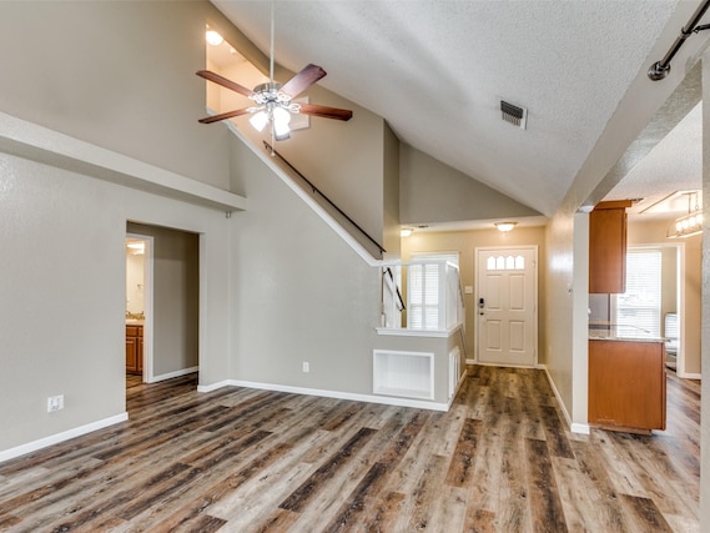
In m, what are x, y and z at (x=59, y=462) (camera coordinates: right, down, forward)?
(-2.36, 1.56, 2.95)

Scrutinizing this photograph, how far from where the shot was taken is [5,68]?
2.90 meters

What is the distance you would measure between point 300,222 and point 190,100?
202 cm

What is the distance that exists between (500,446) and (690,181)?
2.98 metres

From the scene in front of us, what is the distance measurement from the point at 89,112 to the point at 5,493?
315 centimetres

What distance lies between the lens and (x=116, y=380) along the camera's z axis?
12.6ft

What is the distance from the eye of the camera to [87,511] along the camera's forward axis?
2.34 metres

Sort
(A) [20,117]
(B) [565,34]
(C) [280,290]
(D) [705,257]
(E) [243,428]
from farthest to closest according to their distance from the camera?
(C) [280,290] > (E) [243,428] > (A) [20,117] > (B) [565,34] > (D) [705,257]

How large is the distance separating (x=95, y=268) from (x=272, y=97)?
240 centimetres

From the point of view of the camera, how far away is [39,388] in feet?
10.4

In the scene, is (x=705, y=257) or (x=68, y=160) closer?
(x=705, y=257)

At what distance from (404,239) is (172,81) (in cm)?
467

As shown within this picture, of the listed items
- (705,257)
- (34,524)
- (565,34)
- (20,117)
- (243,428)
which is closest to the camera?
(705,257)

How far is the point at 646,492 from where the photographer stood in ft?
9.03

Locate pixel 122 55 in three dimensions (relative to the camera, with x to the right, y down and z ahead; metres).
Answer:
(-2.39, -2.17, 3.84)

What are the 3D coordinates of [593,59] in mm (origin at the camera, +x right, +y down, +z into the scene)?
(1123, -979, 1874)

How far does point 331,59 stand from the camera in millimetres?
4161

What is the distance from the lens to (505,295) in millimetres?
6902

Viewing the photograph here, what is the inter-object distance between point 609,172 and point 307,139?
4643mm

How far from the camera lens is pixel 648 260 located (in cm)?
704

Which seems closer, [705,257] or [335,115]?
[705,257]

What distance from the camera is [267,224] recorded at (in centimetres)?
520

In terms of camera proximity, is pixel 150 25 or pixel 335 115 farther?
pixel 150 25
